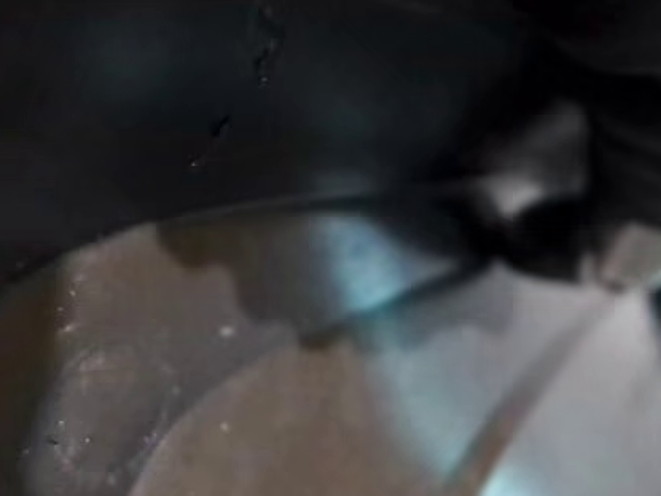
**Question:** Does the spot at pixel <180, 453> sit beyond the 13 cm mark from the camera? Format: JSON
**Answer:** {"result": false}

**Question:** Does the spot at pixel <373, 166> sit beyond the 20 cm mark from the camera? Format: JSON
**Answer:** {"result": false}

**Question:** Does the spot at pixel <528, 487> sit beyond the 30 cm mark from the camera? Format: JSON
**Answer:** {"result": false}

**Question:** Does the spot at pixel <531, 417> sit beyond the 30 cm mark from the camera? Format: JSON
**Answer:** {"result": false}

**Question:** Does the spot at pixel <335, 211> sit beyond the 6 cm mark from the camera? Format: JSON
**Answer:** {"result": true}

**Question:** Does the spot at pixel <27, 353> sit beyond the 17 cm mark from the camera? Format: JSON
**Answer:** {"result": false}

